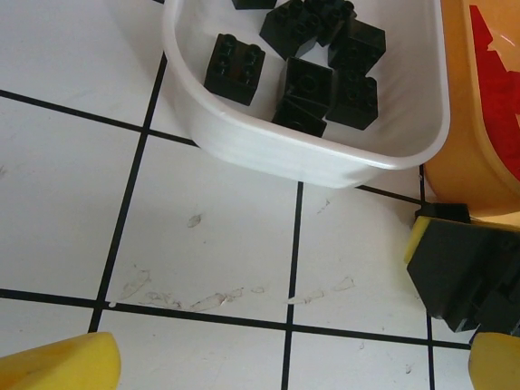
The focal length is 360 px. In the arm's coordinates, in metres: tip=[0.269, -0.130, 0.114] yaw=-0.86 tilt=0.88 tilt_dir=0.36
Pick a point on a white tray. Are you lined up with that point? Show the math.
White tray: at (299, 163)
Where the gripper would land if lowered vertically: (213, 350)
Gap right in the picture ≈ 0.031 m
Gap up in the picture ≈ 0.096 m
Picture right, in the arm's axes = (cos(yaw), sin(yaw)) = (cos(-0.86), sin(-0.86)) = (0.652, -0.758)
Picture up, in the arm's axes = (-sin(yaw), cos(yaw)) = (0.758, 0.652)
Move = gap right × picture right + gap up × picture up = 0.031 × (0.652, -0.758) + 0.096 × (0.758, 0.652) = (0.093, 0.039) m
New position = tip + move = (0.269, -0.130) + (0.093, 0.039) = (0.362, -0.091) m
Distance to move = √(0.093² + 0.039²) = 0.101 m
Lined up (within 0.02 m)? 0.101 ≥ 0.02, so no
